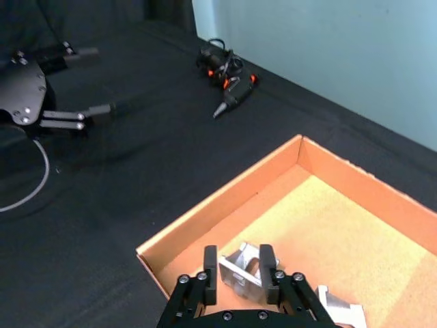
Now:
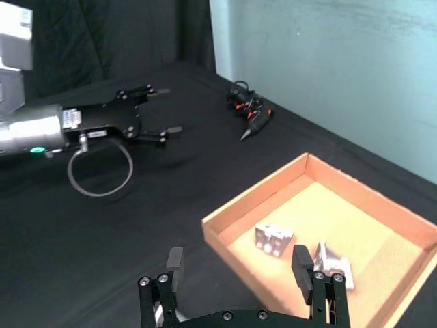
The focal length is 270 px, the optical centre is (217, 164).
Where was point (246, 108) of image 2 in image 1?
[221, 75]
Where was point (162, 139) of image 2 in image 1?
[80, 125]
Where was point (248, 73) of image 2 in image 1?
[235, 35]
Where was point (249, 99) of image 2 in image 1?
[224, 62]
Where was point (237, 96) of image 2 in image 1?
[211, 58]
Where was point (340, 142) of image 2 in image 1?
[346, 116]
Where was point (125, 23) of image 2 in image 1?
out of view
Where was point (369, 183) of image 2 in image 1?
[387, 175]
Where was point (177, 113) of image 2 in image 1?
[135, 84]
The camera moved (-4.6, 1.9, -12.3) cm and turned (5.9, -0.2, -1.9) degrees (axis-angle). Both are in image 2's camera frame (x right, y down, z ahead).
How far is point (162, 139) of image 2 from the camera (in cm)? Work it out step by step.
Same point in image 1: (80, 125)
Lens distortion: small
Corrected for the turn = (80, 125) rotated by (-5.9, 0.2, 1.9) degrees = (83, 149)
Parallax in x = 83 - 162 = -79 px
Pixels from centre = 83 - 217 = -134 px
Depth = (focal length * move right - pixels from centre * move ahead) / parallax = (270 * (-4.6) - (-134) * (-12.3)) / (-79) = (-1242 - 1648.2) / (-79) = -2890.2 / (-79) = 36.6 cm
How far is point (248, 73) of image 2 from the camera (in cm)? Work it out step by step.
Same point in image 1: (235, 35)
Lens distortion: small
Corrected for the turn = (235, 35) rotated by (-5.9, 0.2, 1.9) degrees = (239, 68)
Parallax in x = 239 - 248 = -9 px, too small to triangulate
Depth by eye ≈ 107.1 cm
